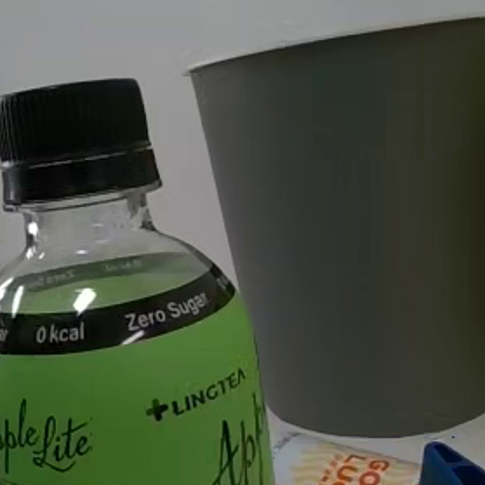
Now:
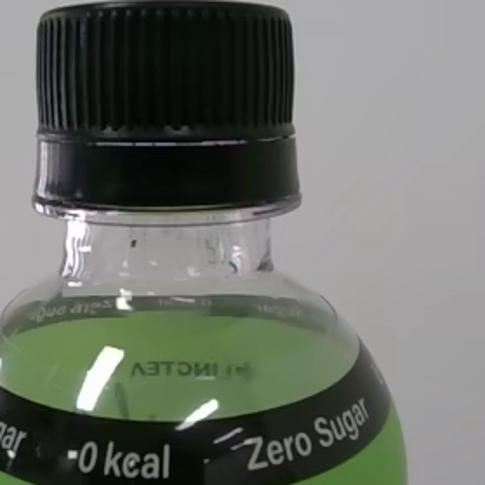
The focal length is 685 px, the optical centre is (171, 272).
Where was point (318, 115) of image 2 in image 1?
out of view
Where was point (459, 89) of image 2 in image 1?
out of view
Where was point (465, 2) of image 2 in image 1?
out of view
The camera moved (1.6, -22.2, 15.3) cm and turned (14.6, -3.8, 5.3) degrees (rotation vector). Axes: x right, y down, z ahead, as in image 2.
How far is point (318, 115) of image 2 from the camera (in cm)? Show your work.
In image 1: out of view, so can't triangulate
Depth ~ 38.9 cm
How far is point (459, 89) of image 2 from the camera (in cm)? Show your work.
In image 1: out of view, so can't triangulate
Depth ~ 33.9 cm
